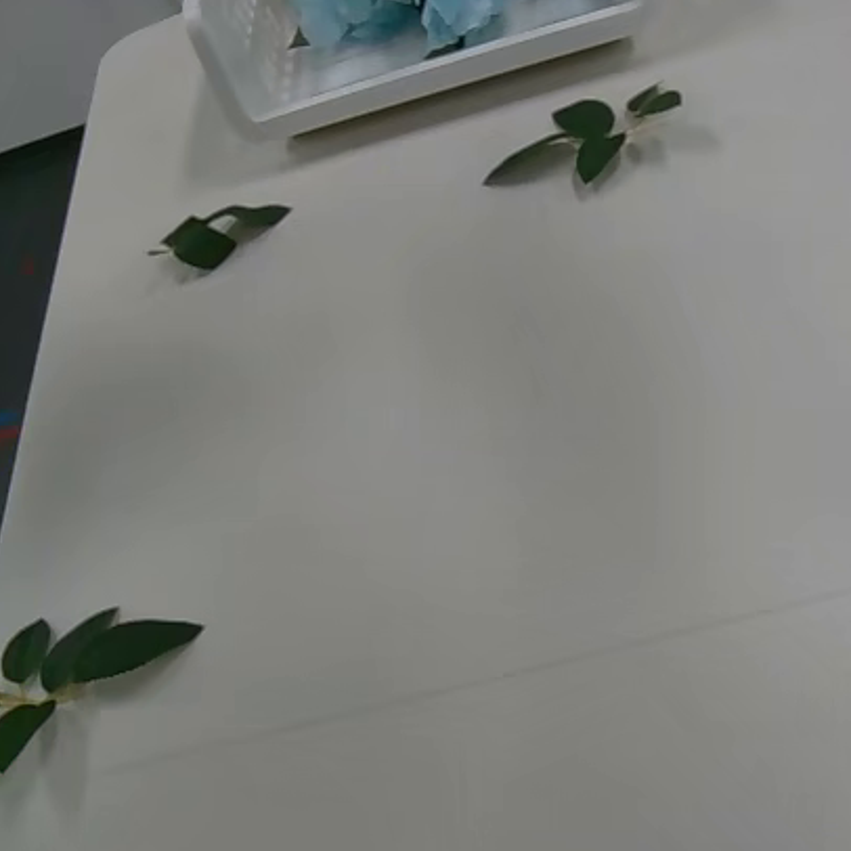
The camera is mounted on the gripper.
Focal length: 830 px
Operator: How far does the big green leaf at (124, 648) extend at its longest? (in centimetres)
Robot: 6.9 cm.
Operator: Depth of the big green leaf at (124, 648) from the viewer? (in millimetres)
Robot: 476 mm.
